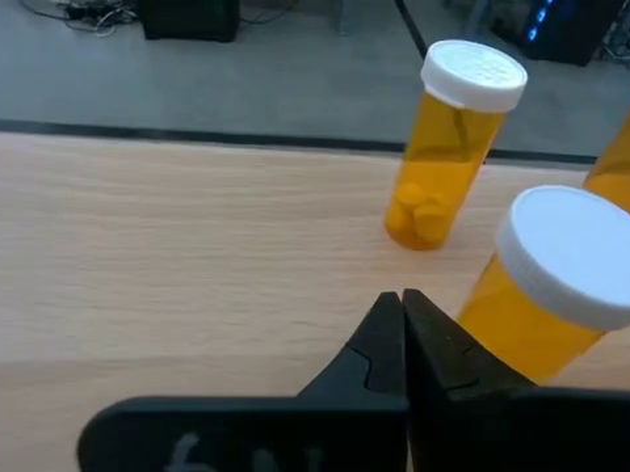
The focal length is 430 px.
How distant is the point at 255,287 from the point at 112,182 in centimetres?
6.6

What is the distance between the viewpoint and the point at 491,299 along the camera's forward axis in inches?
3.37

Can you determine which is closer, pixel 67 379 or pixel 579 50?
pixel 67 379

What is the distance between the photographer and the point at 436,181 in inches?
5.10

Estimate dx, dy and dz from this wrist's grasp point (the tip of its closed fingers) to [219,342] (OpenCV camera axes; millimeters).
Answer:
(-46, 10, 9)

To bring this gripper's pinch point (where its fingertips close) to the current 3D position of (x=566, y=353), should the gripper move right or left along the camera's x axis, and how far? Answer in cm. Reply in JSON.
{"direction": "right", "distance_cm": 2.9}

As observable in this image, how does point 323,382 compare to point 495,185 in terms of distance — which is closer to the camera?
point 323,382

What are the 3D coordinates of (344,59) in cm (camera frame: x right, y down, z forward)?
(17.3, -101.5, 243.8)

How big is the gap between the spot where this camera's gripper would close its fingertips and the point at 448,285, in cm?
3.9

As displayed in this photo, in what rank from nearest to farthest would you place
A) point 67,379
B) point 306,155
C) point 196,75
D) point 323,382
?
point 323,382
point 67,379
point 306,155
point 196,75

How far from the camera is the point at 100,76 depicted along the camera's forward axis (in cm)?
203.7

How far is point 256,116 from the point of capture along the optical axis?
1950mm

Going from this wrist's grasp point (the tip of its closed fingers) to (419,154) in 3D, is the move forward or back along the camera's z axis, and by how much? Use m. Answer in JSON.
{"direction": "forward", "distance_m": 0.019}

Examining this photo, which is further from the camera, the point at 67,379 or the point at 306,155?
the point at 306,155

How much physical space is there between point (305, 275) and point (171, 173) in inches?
2.56

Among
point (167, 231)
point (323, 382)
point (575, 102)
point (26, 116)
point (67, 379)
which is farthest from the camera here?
point (575, 102)

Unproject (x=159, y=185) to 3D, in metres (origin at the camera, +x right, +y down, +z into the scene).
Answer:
(-0.054, -0.018, 0.155)

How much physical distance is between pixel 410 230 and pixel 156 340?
0.277ft

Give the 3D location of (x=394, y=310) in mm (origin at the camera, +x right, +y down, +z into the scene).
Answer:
(17, 16, 91)

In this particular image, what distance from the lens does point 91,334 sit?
0.377 ft

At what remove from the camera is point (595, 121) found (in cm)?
225.8

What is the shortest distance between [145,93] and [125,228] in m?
2.068

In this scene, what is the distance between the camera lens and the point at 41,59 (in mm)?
2077

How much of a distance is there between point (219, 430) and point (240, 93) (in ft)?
7.137

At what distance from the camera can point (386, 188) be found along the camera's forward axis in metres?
0.167

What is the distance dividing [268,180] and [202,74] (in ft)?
7.230

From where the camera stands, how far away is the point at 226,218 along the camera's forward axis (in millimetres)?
148
